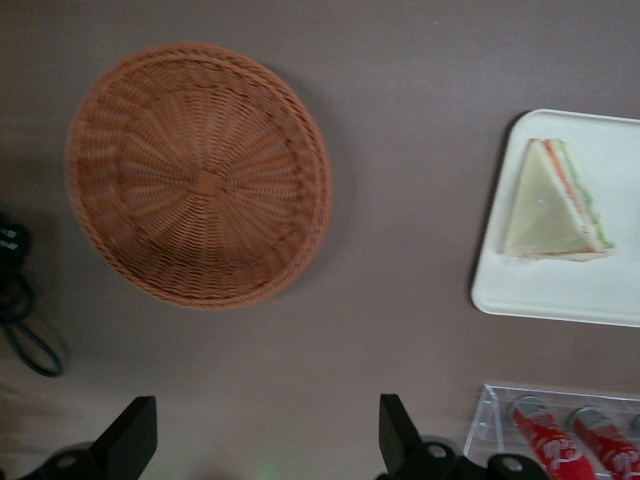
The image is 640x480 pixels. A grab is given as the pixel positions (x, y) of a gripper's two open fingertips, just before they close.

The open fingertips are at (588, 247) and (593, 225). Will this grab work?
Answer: No

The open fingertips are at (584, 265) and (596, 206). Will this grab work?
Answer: Yes

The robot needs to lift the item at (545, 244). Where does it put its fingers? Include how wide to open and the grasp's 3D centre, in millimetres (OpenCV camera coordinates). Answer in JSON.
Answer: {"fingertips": [[577, 267], [600, 204]], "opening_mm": 69, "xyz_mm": [276, -8, 400]}

